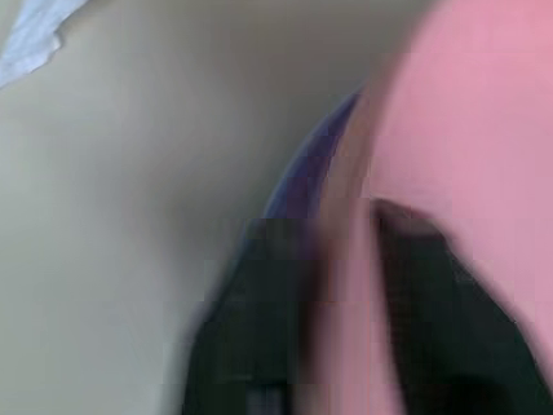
> which is deeper point column 185, row 387 or point column 124, row 180
[A] point column 124, row 180 [B] point column 185, row 387
A
> Let me know the depth of point column 91, row 47.
[A] 200 millimeters [B] 93 millimeters [C] 136 millimeters
C
> What's the 3D distance point column 215, row 44 to point column 185, row 387?
[A] 70 millimeters [B] 115 millimeters
B
